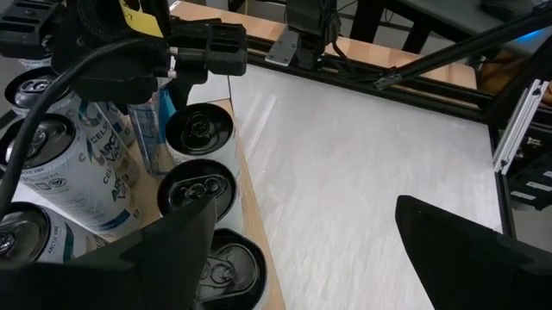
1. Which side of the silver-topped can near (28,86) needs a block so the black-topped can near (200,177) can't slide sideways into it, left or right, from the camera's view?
right
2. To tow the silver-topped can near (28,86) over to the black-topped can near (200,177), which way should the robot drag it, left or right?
right
